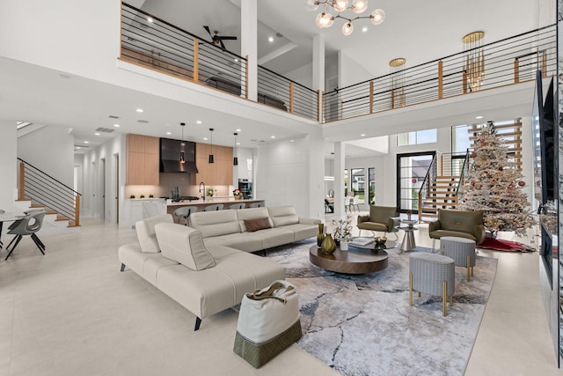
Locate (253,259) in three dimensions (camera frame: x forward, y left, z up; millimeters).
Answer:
(3141, 335, -862)

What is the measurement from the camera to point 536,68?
5723 millimetres

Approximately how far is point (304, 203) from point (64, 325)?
6.59 metres

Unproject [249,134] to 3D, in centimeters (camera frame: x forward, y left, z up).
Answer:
(834, 103, 172)

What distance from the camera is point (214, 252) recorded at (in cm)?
343

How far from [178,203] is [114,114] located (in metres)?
2.57

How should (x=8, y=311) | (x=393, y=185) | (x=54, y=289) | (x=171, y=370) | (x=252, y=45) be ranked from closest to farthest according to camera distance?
(x=171, y=370), (x=8, y=311), (x=54, y=289), (x=252, y=45), (x=393, y=185)

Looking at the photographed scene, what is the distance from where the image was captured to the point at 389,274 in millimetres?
3855

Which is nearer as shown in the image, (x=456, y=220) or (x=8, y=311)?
(x=8, y=311)

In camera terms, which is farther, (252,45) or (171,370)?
(252,45)

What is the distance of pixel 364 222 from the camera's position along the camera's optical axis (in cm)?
630

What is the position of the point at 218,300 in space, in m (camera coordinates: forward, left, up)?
(2.35, 0.57, -1.02)

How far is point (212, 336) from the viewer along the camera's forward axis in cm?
226

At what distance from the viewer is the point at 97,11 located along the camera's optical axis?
4.16m

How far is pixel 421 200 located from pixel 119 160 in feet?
35.1

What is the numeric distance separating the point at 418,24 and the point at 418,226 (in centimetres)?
616

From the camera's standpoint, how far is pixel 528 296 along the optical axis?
3.13 meters

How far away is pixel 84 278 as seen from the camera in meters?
3.67

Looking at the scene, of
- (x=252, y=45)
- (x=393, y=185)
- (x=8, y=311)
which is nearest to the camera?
(x=8, y=311)

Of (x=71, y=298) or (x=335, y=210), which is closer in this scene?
(x=71, y=298)

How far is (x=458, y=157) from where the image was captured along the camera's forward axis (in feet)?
35.2

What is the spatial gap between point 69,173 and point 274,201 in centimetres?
682

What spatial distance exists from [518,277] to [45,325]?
5815 mm
